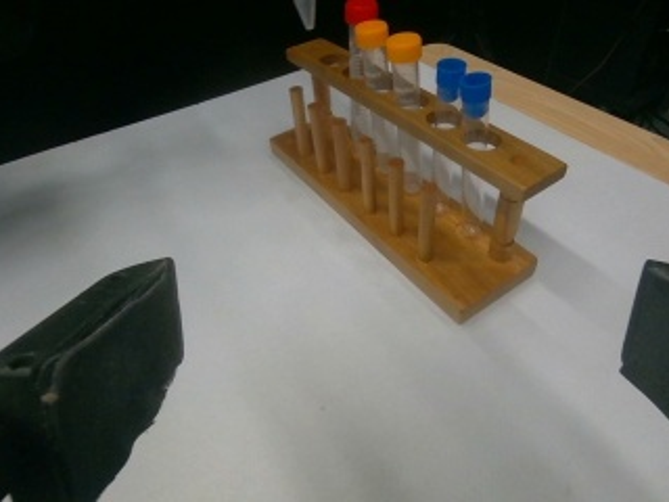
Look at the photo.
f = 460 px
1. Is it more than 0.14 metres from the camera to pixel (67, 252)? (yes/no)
Yes
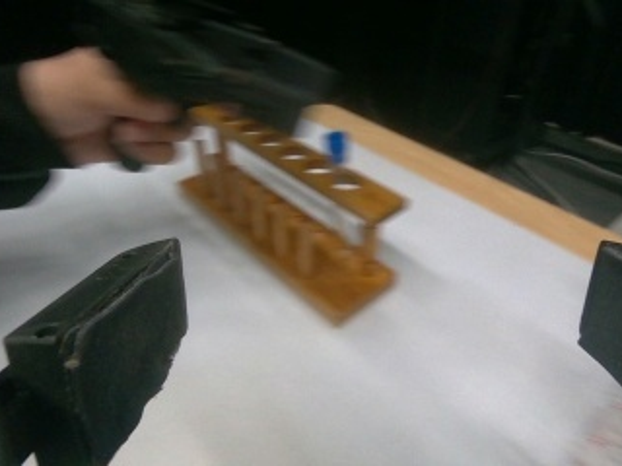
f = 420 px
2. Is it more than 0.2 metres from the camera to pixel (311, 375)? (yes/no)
Yes
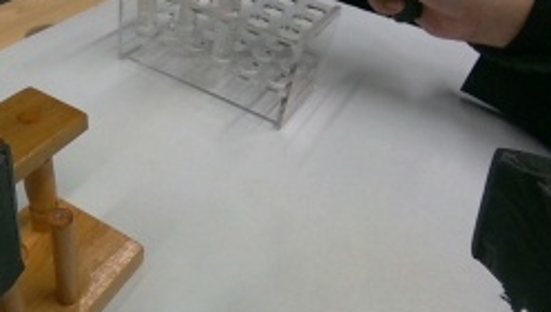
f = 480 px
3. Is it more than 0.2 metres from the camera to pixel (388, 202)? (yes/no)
Yes
